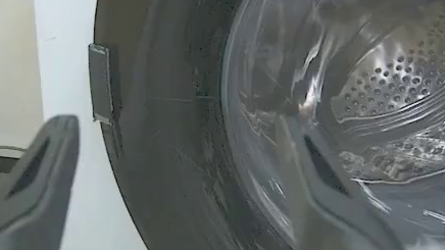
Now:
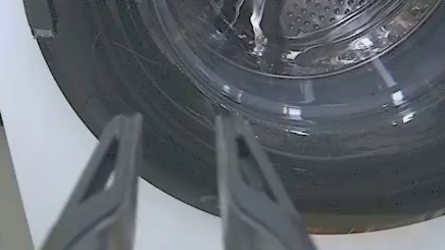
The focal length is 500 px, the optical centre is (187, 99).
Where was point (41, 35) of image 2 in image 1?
[102, 121]
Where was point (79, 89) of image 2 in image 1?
[136, 179]
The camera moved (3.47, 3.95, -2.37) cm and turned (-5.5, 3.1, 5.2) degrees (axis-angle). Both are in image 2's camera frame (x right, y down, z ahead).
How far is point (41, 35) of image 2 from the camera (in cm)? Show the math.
In image 1: (102, 121)
Lens distortion: small
Corrected for the turn = (102, 121) rotated by (5.5, -3.1, -5.2) degrees = (74, 82)
Disparity in y = 82 − 35 = 47 px
Pixels from centre = 82 − 99 = -17 px
Depth = (focal length × move down − pixels from centre × move ahead) ÷ disparity = (500 × 3.95 − (-17) × (-2.37)) ÷ 47 = (1975 − 40.29) ÷ 47 = 1934.71 ÷ 47 = 41.2 cm
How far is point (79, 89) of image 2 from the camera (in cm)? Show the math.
In image 1: (136, 179)
Lens distortion: small
Corrected for the turn = (136, 179) rotated by (5.5, -3.1, -5.2) degrees = (115, 136)
Disparity in y = 136 − 89 = 47 px
Pixels from centre = 136 − 99 = 37 px
Depth = (focal length × move down − pixels from centre × move ahead) ÷ disparity = (500 × 3.95 − 37 × (-2.37)) ÷ 47 = (1975 − (-87.69)) ÷ 47 = 2062.69 ÷ 47 = 43.9 cm
